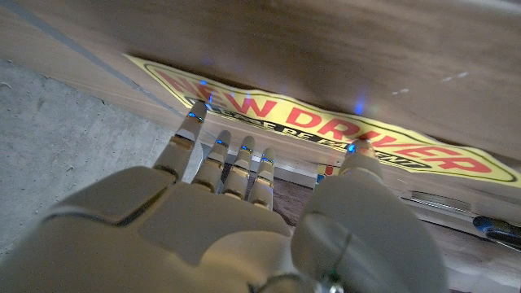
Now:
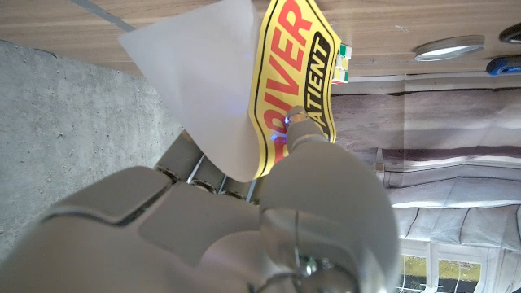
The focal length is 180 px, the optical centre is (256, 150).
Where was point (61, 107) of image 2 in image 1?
[85, 144]
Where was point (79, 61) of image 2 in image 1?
[120, 108]
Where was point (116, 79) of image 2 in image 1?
[143, 126]
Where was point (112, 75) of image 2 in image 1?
[141, 122]
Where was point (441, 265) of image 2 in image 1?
out of view
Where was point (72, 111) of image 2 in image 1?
[93, 148]
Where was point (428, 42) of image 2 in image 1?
[423, 192]
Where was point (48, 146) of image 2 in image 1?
[54, 178]
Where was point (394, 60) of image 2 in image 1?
[392, 189]
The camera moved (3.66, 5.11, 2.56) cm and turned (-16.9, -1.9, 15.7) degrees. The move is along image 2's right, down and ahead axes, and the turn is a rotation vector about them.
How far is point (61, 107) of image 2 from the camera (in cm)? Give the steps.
In image 1: (85, 144)
Lens distortion: small
With the camera's turn undone = (85, 144) rotated by (16.9, 1.9, -15.7) degrees = (91, 137)
Parallax in x = 91 − 61 = 30 px
Pixels from centre = 91 − 256 = -165 px
Depth = (focal length × move right − pixels from centre × move ahead) / parallax = (180 × 3.66 − (-165) × 2.56) / 30 = (658.8 − (-422.4)) / 30 = 1081.2 / 30 = 36.0 cm
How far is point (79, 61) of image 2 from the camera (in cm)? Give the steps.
In image 1: (120, 108)
Lens distortion: small, but non-square pixels can throw off triangulation
Depth ≈ 39.5 cm
